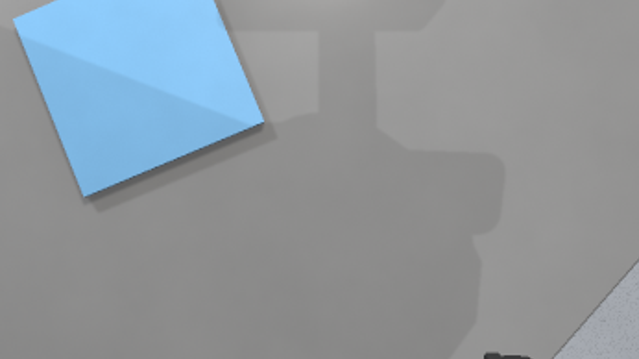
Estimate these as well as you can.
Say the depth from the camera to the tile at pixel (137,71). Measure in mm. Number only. 274
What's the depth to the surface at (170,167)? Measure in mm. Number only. 280
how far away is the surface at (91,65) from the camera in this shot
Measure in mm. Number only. 271
